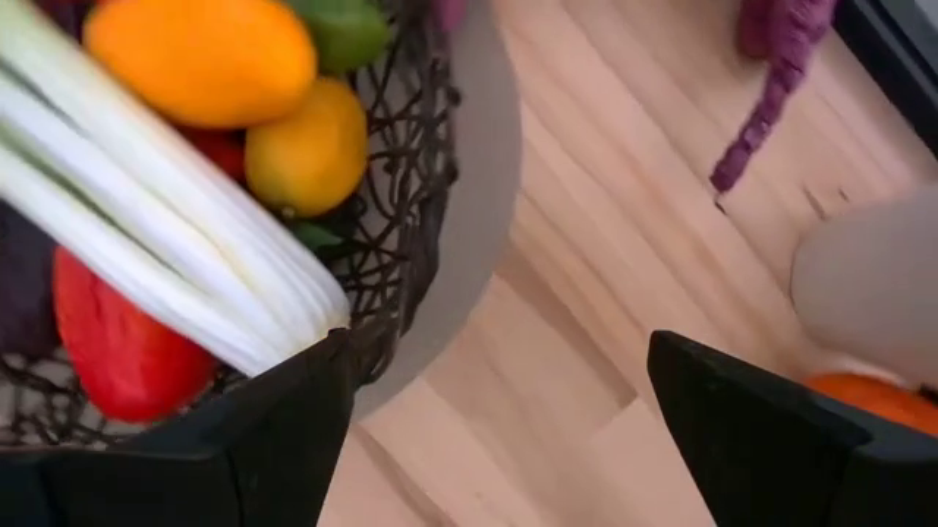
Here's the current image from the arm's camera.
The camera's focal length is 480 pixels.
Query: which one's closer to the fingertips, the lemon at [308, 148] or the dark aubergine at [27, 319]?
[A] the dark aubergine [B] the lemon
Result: B
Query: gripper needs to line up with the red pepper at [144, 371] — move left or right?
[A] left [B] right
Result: A
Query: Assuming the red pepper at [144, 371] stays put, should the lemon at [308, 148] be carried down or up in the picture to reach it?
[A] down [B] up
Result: A
